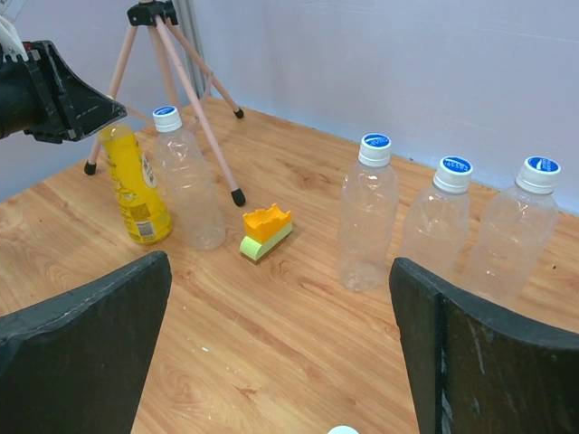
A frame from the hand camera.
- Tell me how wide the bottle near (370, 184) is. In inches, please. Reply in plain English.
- It measures about 2.3 inches.
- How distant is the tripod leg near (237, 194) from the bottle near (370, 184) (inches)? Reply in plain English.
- Estimated: 11.6 inches.
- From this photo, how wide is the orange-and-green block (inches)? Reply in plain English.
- I'd say 3.2 inches.
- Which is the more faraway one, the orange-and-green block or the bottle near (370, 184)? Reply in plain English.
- The orange-and-green block is the more distant one.
